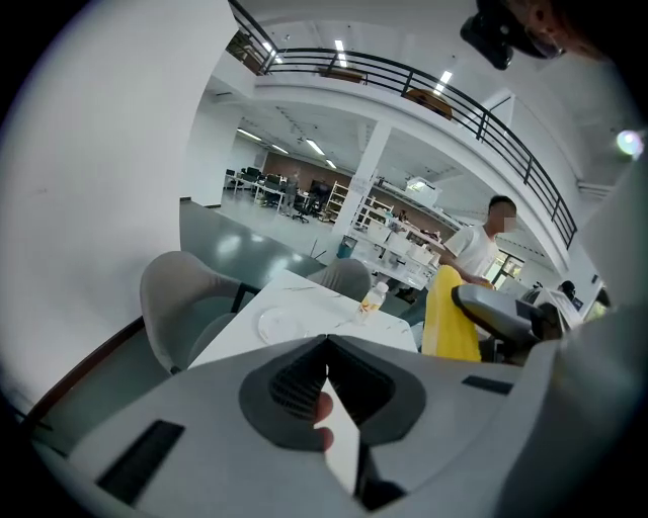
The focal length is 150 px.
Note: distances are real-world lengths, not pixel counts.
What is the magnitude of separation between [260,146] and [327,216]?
374.3cm

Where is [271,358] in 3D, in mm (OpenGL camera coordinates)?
(-28, -52, -70)

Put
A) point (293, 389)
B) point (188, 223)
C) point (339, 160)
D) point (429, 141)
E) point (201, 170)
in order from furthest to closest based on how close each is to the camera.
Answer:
point (339, 160) > point (201, 170) > point (188, 223) > point (429, 141) > point (293, 389)

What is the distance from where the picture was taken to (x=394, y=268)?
259.3cm

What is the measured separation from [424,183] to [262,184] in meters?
5.036

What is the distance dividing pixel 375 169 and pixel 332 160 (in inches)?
131.20

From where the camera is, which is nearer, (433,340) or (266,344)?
(433,340)

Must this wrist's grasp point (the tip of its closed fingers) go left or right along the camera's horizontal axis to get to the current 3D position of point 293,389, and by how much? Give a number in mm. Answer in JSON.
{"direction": "left", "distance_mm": 25}

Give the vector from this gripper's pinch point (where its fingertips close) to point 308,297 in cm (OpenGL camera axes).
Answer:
(-7.6, -10.3, -51.3)

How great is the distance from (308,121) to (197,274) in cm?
407.2

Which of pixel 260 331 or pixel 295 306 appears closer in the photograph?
pixel 260 331

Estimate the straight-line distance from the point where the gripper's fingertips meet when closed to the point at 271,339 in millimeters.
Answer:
370

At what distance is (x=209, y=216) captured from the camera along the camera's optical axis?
107.72 inches

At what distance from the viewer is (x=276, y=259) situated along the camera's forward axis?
7.777 feet

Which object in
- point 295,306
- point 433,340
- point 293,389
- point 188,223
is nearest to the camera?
point 293,389

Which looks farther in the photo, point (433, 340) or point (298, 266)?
point (298, 266)

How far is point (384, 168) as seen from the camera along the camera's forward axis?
3.783 metres

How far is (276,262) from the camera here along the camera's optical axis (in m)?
2.293

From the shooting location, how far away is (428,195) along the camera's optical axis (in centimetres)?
188.6

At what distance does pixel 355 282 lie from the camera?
1018 mm

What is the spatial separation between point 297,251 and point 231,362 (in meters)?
2.896

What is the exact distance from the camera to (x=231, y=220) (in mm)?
3032

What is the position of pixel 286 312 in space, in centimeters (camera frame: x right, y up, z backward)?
(-13.4, -18.1, -50.8)

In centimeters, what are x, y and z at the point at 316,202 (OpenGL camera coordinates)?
(-28.7, 201.9, -513.0)

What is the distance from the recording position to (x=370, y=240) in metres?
2.294

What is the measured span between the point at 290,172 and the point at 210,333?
5.809 meters

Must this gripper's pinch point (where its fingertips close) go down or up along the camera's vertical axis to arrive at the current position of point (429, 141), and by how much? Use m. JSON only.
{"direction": "up", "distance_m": 1.730}
